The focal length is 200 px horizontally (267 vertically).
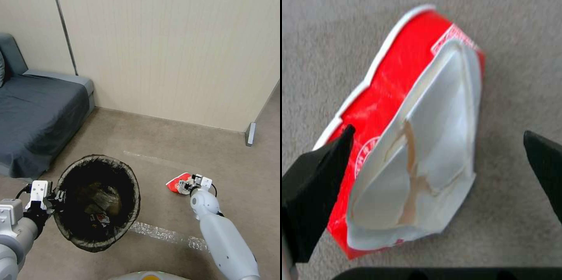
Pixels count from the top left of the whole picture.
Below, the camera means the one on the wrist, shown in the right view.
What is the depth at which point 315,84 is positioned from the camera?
0.596 feet

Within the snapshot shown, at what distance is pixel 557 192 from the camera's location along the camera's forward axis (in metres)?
0.092

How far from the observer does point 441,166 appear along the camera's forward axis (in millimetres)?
118

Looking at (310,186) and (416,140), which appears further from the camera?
(416,140)

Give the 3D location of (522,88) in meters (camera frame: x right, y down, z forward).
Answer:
(0.072, -0.028, 0.142)

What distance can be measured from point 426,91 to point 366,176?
0.041m

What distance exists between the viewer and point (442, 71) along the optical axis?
0.319ft

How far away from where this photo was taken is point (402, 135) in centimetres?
9.8

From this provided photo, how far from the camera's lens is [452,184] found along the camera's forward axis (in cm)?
12.4

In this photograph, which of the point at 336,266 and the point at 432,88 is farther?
the point at 336,266

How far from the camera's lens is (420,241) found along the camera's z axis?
0.440 ft

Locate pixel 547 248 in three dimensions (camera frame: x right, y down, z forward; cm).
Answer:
(7.5, 4.9, 11.8)

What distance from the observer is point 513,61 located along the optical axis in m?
0.147

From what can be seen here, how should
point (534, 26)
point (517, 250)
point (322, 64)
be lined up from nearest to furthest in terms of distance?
point (517, 250) → point (534, 26) → point (322, 64)

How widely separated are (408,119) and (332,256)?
10.4 cm

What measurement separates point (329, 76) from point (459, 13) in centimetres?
12.2

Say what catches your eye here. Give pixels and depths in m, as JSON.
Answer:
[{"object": "wrapper", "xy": [412, 140], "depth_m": 0.101}]

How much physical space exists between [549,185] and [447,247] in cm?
6.7
